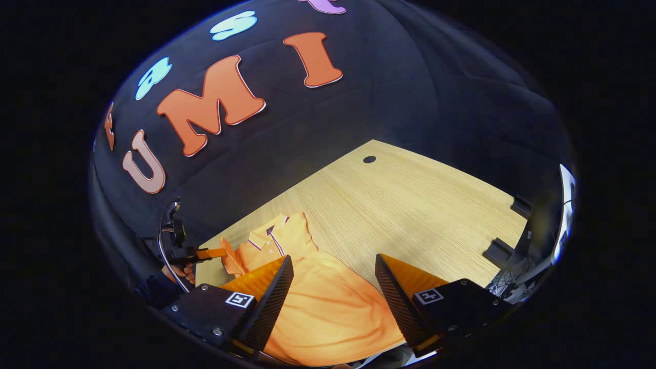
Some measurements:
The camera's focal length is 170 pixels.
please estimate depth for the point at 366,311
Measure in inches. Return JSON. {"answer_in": 8.6}
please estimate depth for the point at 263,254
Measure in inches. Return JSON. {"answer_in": 16.9}
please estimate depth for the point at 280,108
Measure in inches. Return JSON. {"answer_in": 19.6}
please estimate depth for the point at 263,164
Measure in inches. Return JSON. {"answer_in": 23.4}
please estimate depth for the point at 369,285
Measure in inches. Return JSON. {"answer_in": 10.6}
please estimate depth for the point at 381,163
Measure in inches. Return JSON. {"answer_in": 23.6}
